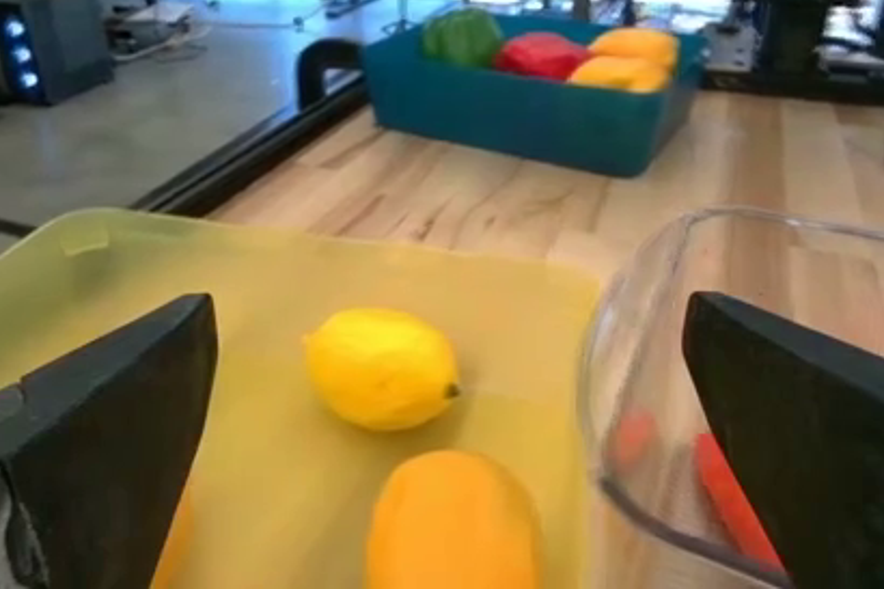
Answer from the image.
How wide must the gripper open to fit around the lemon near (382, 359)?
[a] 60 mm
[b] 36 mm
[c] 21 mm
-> a
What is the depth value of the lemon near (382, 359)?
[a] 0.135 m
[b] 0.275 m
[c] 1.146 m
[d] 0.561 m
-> b
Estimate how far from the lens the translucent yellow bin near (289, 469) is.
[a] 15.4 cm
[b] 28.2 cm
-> b
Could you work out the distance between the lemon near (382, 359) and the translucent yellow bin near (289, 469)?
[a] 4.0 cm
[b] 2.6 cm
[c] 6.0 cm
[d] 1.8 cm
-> c
